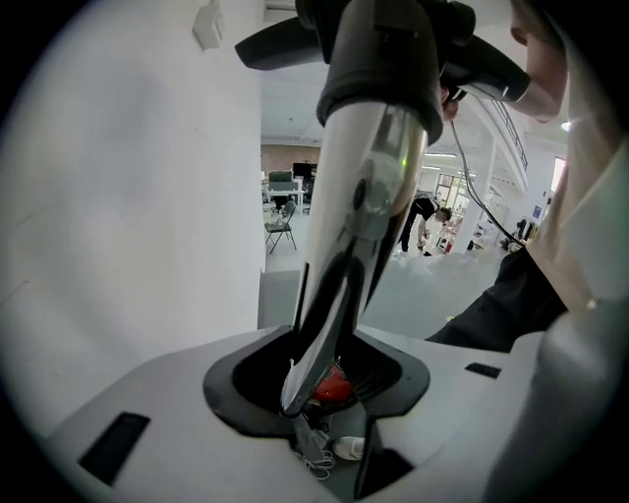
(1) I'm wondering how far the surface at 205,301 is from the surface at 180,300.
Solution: Straight line: 107 mm.
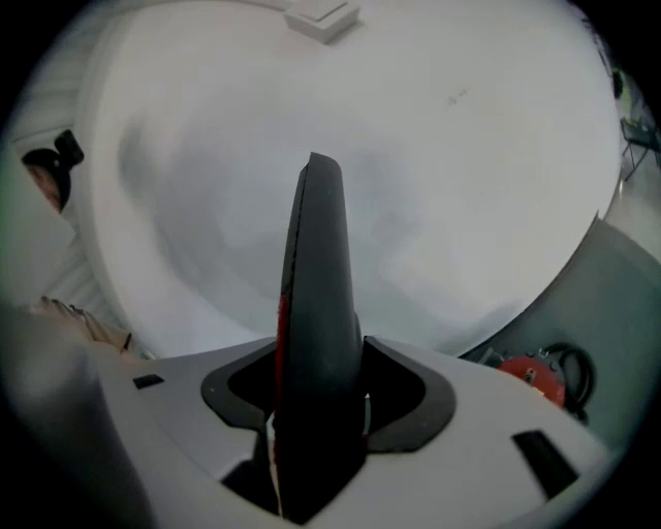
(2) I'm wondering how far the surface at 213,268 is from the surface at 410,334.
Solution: Straight line: 677 mm.
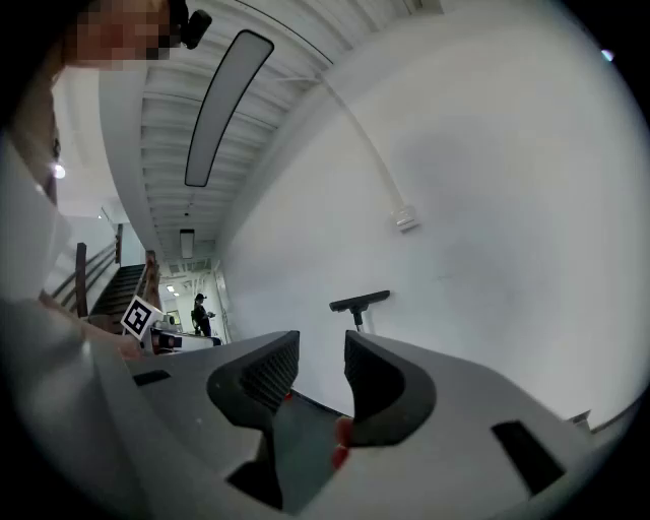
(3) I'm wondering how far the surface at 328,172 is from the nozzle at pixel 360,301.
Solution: Straight line: 721 mm.
